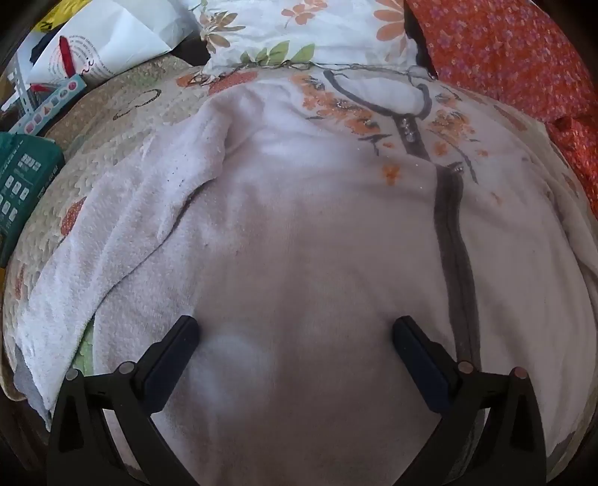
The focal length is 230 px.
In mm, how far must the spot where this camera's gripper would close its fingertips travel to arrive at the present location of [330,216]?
60

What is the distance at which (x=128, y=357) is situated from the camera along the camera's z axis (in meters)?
0.09

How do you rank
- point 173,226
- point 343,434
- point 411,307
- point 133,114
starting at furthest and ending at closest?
point 133,114
point 173,226
point 411,307
point 343,434

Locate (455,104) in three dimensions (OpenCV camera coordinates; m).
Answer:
(0.231, -0.212, 0.223)

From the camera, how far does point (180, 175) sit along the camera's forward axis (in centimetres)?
14.7

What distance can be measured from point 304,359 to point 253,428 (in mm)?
42

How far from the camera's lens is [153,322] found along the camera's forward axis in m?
0.10

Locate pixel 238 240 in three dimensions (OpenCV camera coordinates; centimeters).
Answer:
(-3.4, -0.6, 13.2)

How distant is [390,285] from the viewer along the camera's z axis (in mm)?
115

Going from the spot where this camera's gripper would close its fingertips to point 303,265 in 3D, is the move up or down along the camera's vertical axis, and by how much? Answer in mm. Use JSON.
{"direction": "up", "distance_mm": 26}

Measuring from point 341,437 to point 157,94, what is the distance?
0.53 meters

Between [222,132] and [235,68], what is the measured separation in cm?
28.0

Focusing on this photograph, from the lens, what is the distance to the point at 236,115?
20.0cm

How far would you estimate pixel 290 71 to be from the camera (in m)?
0.30

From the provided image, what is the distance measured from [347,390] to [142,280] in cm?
12.6

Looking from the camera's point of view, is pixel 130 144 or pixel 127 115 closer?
pixel 130 144

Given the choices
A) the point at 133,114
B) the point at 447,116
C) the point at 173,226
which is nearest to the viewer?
the point at 173,226

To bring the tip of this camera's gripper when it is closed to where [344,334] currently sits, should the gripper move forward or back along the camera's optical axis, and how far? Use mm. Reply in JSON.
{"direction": "back", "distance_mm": 27}

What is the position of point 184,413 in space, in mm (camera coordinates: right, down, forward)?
(-53, 77, 79)

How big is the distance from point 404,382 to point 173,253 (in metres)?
0.14

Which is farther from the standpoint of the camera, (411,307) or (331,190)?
(331,190)

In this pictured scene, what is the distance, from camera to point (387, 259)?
121mm

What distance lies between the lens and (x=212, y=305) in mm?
112

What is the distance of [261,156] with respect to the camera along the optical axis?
0.586 feet

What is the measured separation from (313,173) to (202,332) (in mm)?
126

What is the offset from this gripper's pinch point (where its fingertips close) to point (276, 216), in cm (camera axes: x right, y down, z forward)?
(-1.2, -5.6, 1.3)
